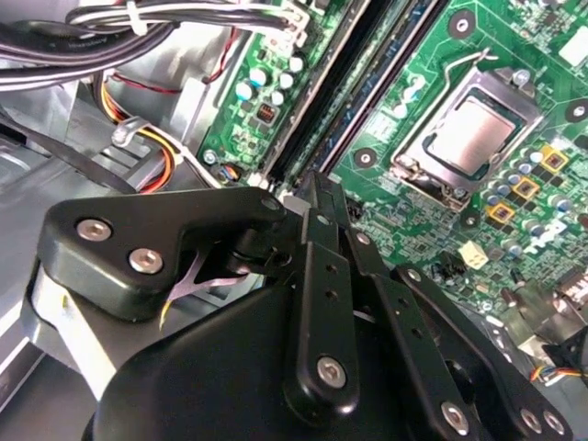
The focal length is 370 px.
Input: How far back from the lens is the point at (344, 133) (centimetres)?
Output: 18.9 cm
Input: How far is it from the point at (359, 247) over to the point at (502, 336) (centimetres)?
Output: 19.0 cm
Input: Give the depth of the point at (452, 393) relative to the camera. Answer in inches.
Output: 2.9 in
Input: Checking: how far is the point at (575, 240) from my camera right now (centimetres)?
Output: 21.7 cm
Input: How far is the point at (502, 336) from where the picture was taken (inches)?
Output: 9.9 in
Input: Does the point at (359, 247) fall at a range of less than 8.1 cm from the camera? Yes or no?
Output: No
